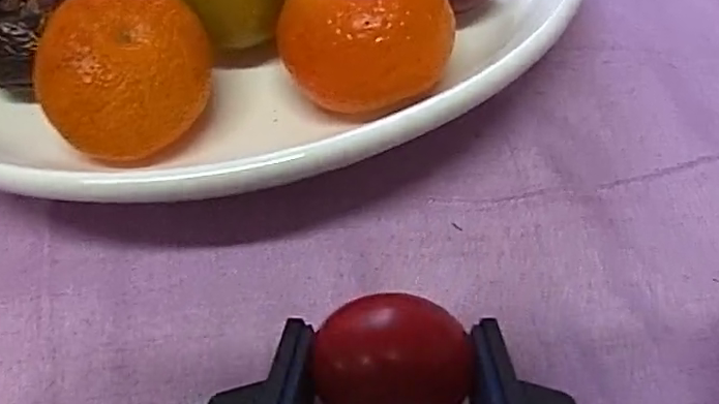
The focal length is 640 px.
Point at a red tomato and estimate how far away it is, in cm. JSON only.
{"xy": [390, 364], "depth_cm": 10.5}
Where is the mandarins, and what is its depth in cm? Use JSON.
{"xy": [123, 69], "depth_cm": 13.1}
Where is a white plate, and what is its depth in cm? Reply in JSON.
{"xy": [533, 21], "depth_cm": 16.0}
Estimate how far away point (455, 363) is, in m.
0.109
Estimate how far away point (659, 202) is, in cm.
16.7
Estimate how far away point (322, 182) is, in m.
0.163
